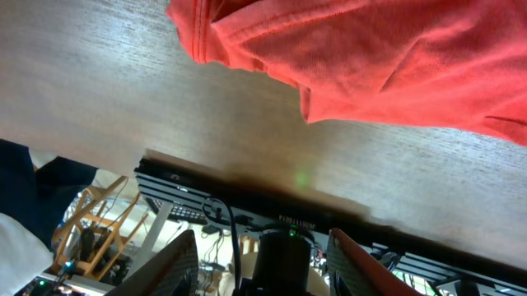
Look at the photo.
To grasp the fabric at <414, 62>, the jaws have to slide right.
The along-axis distance from the fingertips to the fabric at <414, 62> works out to 6.2 cm.
